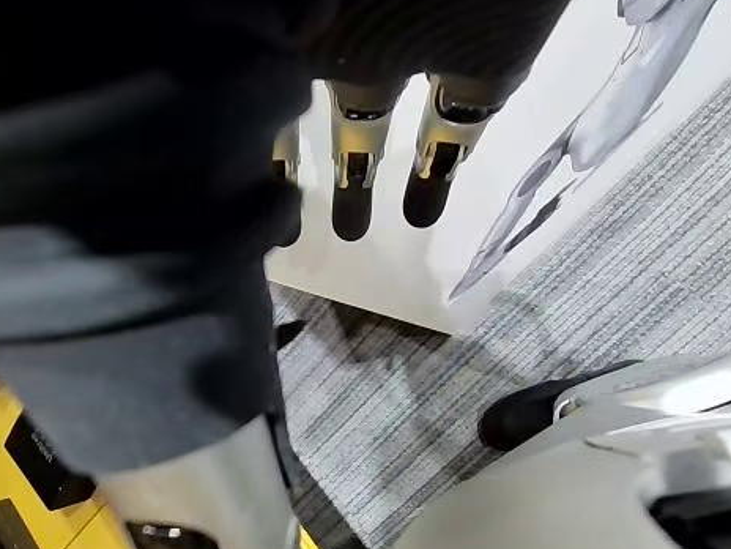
[request] how far is it the spot at (77, 425) to the spot at (509, 26)
(Unit: centimeters) Roughly is fine.
[reply] Approximately 8 centimetres
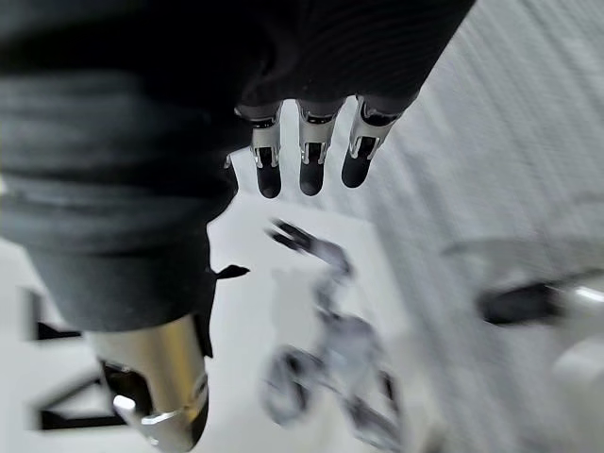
[request] how far is it the spot at (350, 83) to the spot at (192, 432)
(Unit: centimeters) Roughly is fine.
[reply] Approximately 11 centimetres
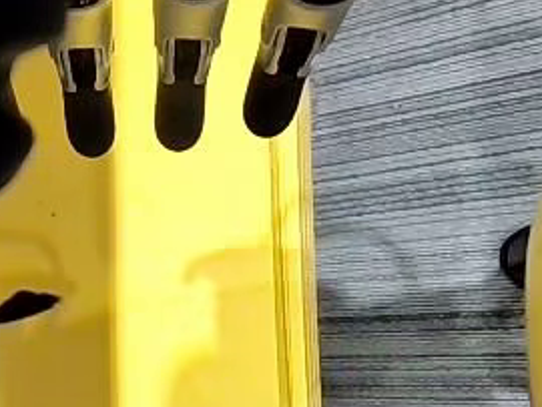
[request] how far is it the spot at (386, 265) to the spot at (400, 211)
(Unit: centimeters) Roughly is fine.
[reply] Approximately 5 centimetres
